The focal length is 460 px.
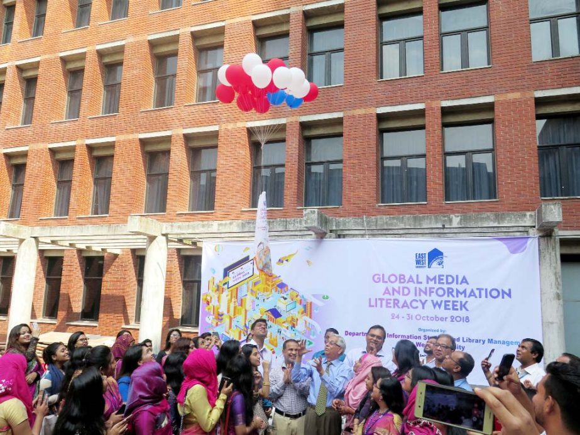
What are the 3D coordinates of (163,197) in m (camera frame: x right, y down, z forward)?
(-4.26, -0.69, 15.45)

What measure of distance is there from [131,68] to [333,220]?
33.3ft

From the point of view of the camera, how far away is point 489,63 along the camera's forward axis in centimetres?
1218

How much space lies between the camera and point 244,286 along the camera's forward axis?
944cm

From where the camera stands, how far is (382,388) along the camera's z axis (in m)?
4.02

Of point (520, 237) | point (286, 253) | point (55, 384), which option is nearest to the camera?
point (55, 384)

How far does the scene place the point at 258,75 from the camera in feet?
26.9

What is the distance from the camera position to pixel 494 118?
11.6m

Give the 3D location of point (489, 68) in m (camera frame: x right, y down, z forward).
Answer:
(5.16, -3.85, 11.85)

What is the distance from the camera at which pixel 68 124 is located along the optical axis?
1675 centimetres

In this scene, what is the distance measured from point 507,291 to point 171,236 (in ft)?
26.6

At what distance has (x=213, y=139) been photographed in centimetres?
1491

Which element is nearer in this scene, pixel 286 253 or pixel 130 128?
pixel 286 253

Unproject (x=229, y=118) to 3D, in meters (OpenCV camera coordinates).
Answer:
(-1.91, -3.10, 14.35)

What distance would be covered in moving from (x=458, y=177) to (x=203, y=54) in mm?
9538

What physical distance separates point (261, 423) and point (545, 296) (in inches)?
220

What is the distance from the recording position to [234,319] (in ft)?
30.7

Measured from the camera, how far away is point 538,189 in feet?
36.1

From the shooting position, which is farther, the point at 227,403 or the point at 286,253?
the point at 286,253

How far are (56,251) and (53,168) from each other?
10.2 ft

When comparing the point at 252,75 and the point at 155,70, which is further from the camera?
the point at 155,70

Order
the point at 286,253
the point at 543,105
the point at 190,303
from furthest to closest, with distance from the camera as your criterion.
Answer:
the point at 190,303
the point at 543,105
the point at 286,253

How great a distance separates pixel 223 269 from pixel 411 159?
6275 mm
